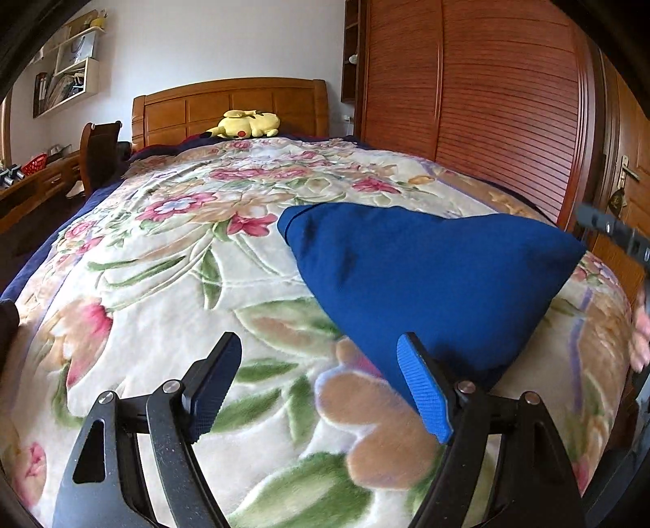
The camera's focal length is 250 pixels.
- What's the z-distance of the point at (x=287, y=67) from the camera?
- roughly 139.9 centimeters
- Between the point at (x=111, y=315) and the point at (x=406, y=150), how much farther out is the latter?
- roughly 93.1 centimeters
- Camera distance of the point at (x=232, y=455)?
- roughly 13.3 centimeters
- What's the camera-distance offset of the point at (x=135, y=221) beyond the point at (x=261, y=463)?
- roughly 32.0 centimeters
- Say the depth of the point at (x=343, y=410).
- roughly 16.8 centimeters
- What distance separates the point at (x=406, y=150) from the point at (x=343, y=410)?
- roughly 131.7 centimeters
